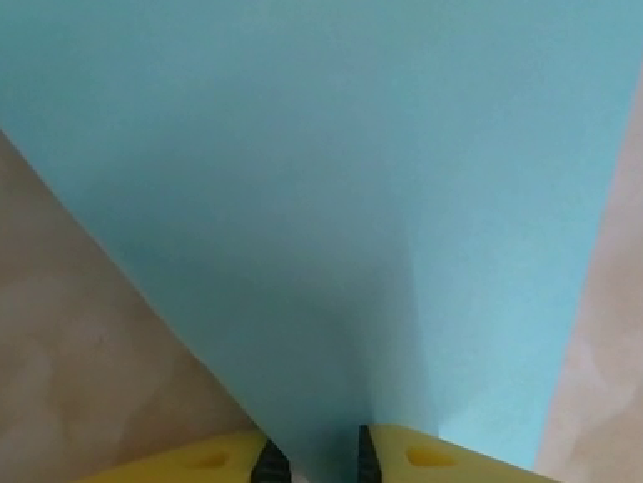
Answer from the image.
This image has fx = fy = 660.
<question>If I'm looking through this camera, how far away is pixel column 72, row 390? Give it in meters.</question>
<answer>about 0.079 m</answer>
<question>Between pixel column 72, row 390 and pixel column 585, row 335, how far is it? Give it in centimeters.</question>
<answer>about 8.2 cm</answer>
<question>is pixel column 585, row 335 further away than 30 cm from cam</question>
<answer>no</answer>
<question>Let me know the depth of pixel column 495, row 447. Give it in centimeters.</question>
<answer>about 11.0 cm</answer>
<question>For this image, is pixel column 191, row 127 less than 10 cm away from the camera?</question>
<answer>yes</answer>
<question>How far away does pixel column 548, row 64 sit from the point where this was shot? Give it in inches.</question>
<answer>about 3.8 in</answer>
